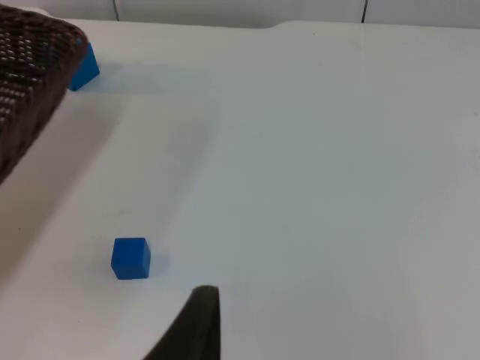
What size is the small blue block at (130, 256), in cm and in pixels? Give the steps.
Actual size ≈ 4.0 cm
Edge pixels: (130, 238), (130, 279)
Size in pixels = 279 - 238 = 41 px
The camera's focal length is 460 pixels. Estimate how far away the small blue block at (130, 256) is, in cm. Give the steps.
Distance = focal length × actual size / size in pixels = 460 × 4.0 / 41 = 44.9 cm
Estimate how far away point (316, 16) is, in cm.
73.0
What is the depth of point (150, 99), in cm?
62.7
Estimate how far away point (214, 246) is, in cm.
47.1
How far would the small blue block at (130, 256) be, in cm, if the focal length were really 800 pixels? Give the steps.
Distance = focal length × actual size / size in pixels = 800 × 4.0 / 41 = 78.0 cm
